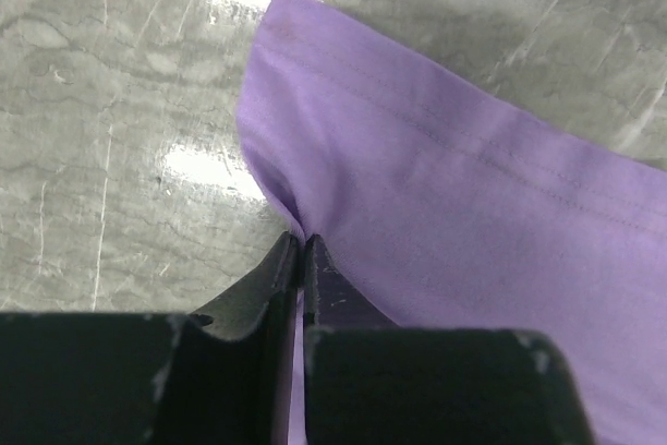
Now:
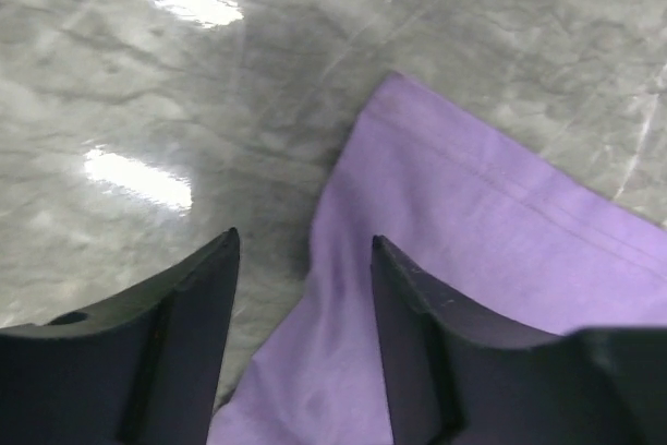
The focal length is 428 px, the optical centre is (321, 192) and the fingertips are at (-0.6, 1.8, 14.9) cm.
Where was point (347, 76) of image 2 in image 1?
out of view
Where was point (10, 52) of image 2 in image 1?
out of view
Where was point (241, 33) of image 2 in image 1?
out of view
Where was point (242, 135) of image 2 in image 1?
[127, 59]
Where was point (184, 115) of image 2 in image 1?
[61, 41]
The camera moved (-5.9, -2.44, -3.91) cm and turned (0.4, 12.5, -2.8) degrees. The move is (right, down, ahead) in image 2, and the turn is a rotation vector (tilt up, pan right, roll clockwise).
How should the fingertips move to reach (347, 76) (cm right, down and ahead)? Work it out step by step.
Same point in image 1: out of view, so can't triangulate
Depth: about 15.7 cm
Right of the camera = (x - centre x) * depth / focal length = (347 - 321) * 15.7 / 428 = 1.0 cm
Down from the camera = (y - centre y) * depth / focal length = (76 - 192) * 15.7 / 428 = -4.3 cm
Offset = (right, down, depth) - fingertips = (1.0, -4.3, 15.7) - (-0.6, 1.8, 14.9) = (1.6, -6.1, 0.8) cm
Between the fingers? no
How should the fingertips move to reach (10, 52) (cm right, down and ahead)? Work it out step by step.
Same point in image 1: out of view, so can't triangulate
Depth: about 14.1 cm
Right of the camera: about -10.4 cm
Down from the camera: about -4.7 cm
Offset = (right, down, depth) - fingertips = (-10.4, -4.7, 14.1) - (-0.6, 1.8, 14.9) = (-9.8, -6.5, -0.8) cm
Between the fingers? no
